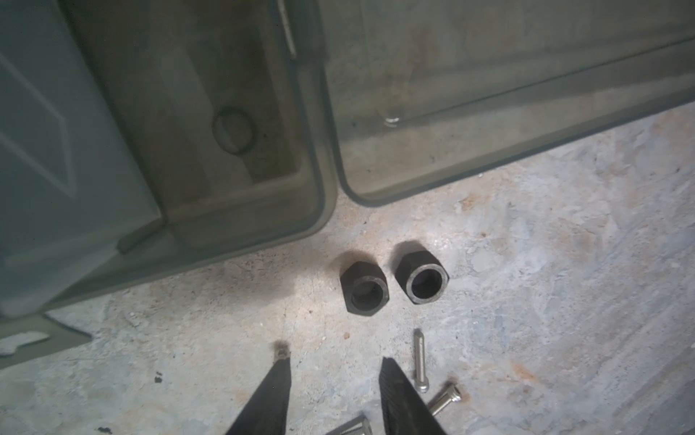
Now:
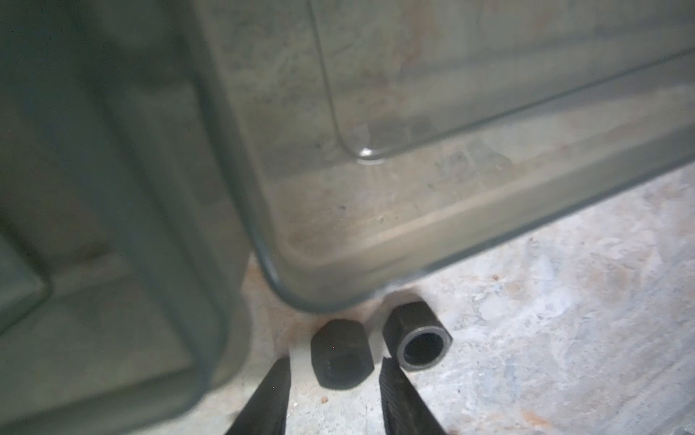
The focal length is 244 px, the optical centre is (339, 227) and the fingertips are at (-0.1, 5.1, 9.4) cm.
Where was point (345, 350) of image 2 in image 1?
[369, 279]
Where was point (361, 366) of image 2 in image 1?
[379, 295]
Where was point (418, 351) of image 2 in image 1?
[423, 287]
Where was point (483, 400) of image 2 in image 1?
[477, 348]
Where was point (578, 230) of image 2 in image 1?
[546, 197]
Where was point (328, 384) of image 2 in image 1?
[353, 309]
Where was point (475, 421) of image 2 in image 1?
[471, 369]
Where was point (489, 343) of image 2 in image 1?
[480, 293]
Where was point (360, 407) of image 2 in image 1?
[375, 345]
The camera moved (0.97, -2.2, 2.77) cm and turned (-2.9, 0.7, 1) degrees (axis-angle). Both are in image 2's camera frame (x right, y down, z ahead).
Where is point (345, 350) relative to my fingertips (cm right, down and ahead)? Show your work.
In image 1: (369, 279)
Lens distortion: small
With the camera's turn undone = (369, 279) rotated by (2.9, -0.7, -1) degrees = (366, 266)
Parallax in y = 266 − 350 = -84 px
Pixels from centre = 266 − 227 = 39 px
Depth = (focal length × move down − pixels from centre × move ahead) ÷ parallax = (244 × (-2.2) − 39 × 2.77) ÷ (-84) = (-536.8 − 108.03) ÷ (-84) = -644.83 ÷ (-84) = 7.7 cm
Right of the camera ≈ 0.2 cm
Down from the camera ≈ 3.6 cm
Offset = (right, down, depth) − fingertips = (0.2, 3.6, 7.7) − (-0.1, 5.1, 9.4) = (0.3, -1.5, -1.7) cm
Between the fingers? no
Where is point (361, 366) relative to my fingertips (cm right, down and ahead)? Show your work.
In image 1: (379, 295)
Lens distortion: small
With the camera's turn undone = (379, 295) rotated by (2.9, -0.7, -1) degrees = (377, 281)
Parallax in y = 281 − 366 = -85 px
Pixels from centre = 281 − 227 = 54 px
Depth = (focal length × move down − pixels from centre × move ahead) ÷ parallax = (244 × (-2.2) − 54 × 2.77) ÷ (-85) = (-536.8 − 149.58) ÷ (-85) = -686.38 ÷ (-85) = 8.1 cm
Right of the camera ≈ 0.8 cm
Down from the camera ≈ 4.3 cm
Offset = (right, down, depth) − fingertips = (0.8, 4.3, 8.1) − (-0.1, 5.1, 9.4) = (0.9, -0.8, -1.3) cm
Between the fingers? maybe
